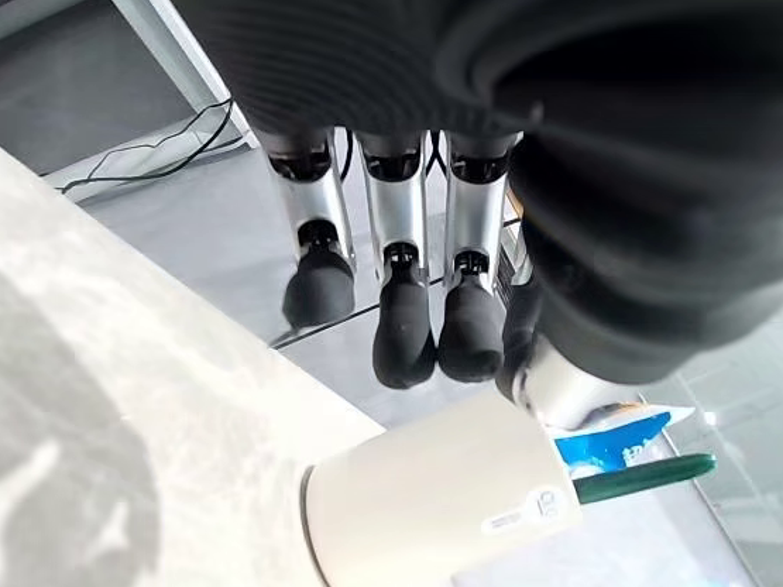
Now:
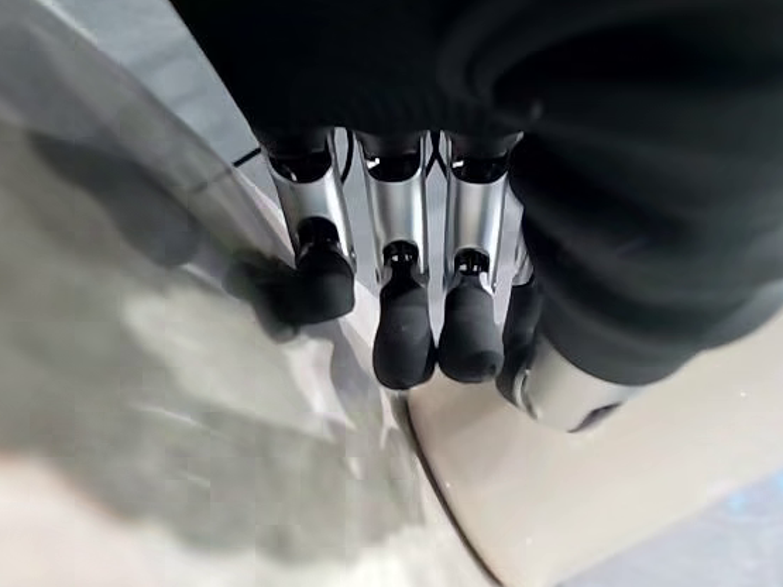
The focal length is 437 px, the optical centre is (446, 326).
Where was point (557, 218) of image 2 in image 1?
on the gripper
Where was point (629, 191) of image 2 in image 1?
on the gripper
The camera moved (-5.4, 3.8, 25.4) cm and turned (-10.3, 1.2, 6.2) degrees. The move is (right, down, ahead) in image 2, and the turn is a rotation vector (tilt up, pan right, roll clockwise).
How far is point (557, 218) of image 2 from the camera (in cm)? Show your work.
In image 1: it moves with the camera, so can't triangulate
Depth ~ 6.4 cm
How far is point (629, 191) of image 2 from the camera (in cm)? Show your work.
In image 1: it moves with the camera, so can't triangulate
Depth ~ 5.5 cm
